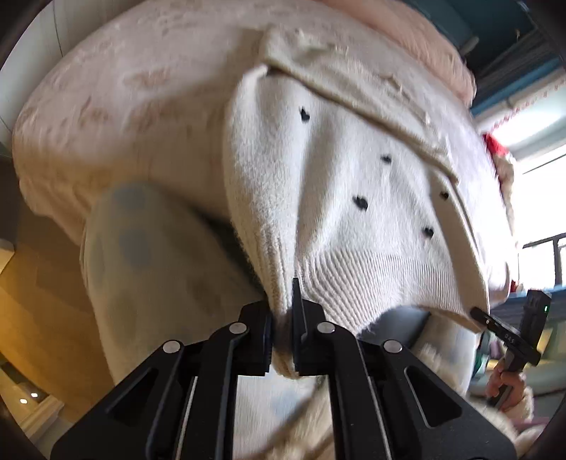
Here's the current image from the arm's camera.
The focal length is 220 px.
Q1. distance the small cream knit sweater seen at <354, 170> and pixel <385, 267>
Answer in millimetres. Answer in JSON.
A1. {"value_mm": 116}

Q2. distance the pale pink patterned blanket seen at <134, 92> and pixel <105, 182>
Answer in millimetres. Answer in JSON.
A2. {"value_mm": 118}

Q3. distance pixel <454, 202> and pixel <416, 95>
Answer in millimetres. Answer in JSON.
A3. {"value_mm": 431}

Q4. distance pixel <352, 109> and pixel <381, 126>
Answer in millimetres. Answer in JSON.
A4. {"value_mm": 67}

